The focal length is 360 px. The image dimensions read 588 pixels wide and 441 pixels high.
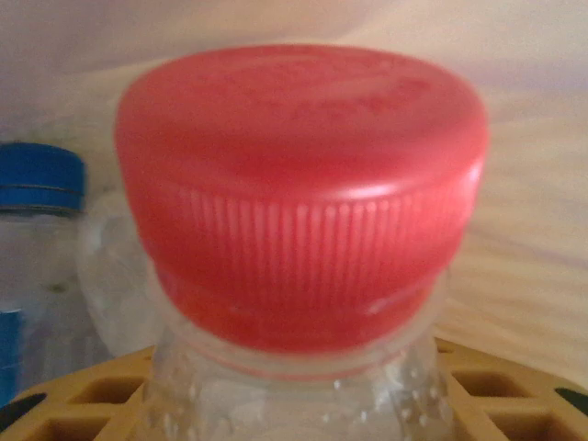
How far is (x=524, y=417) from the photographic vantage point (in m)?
0.06

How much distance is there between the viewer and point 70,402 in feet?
0.20

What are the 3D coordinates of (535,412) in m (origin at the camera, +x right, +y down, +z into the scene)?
(0.040, 0.032, 0.058)

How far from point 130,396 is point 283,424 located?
0.126 feet

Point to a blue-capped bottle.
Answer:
[37, 179]

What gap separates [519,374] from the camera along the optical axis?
0.07 m

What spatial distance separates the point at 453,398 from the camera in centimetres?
6.0

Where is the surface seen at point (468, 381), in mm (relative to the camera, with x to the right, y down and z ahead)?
(35, 33, 71)

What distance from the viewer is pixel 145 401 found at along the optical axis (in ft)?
0.21

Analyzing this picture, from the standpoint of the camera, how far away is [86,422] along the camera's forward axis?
0.192ft

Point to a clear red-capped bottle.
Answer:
[299, 184]

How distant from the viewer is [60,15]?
14.9 centimetres

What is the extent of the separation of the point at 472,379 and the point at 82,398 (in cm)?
7.5

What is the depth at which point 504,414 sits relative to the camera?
58 millimetres
